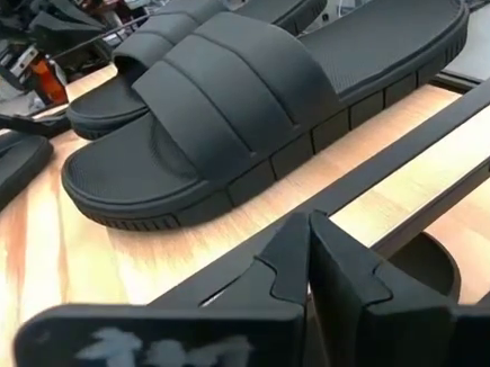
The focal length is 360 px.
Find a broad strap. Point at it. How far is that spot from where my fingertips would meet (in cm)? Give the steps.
Where the fingertips would meet: at (305, 227), depth: about 10.9 cm
Broad strap: at (237, 92), depth: about 16.4 cm
Forward = object depth - fingertip depth = 16.4 - 10.9 = 5.5 cm
Right of the fingertips: about -2.5 cm
Down from the fingertips: about -5.1 cm
Straight-line distance = sqrt(forward^2 + right^2 + down^2) = sqrt(5.5^2 + (-2.5)^2 + (-5.1)^2) = 7.9 cm
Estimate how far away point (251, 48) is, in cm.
17.1
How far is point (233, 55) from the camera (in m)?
0.172
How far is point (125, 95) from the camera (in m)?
0.252
